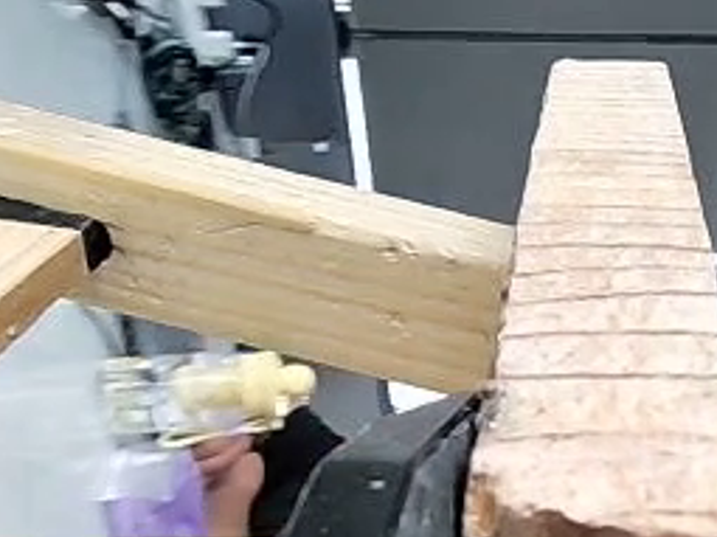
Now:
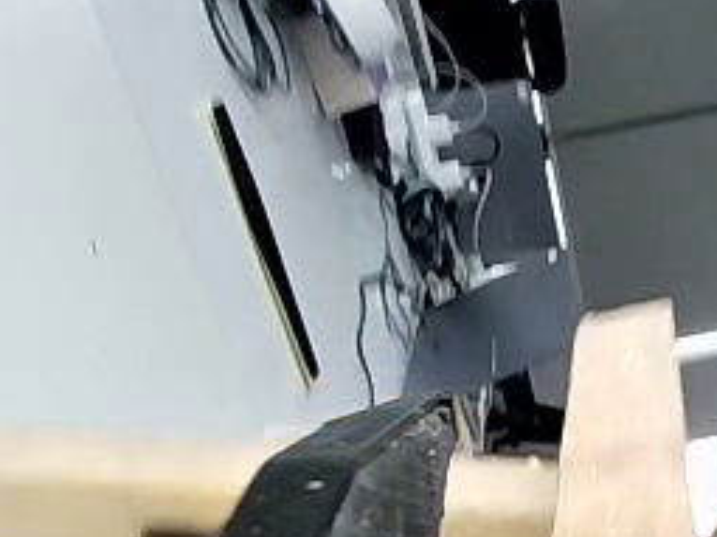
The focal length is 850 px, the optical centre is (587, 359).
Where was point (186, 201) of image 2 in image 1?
out of view
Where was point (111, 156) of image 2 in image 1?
out of view
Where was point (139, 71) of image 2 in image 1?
out of view
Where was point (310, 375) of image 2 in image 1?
out of view
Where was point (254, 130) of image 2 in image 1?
out of view
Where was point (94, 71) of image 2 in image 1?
out of view
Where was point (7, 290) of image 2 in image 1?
out of view
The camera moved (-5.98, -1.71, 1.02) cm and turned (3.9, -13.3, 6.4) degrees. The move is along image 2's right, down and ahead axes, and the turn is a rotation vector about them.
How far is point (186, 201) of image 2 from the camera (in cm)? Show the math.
Same point in image 1: out of view, so can't triangulate
Depth: about 52.7 cm
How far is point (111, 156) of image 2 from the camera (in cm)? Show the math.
Same point in image 1: out of view, so can't triangulate
Depth: about 44.3 cm
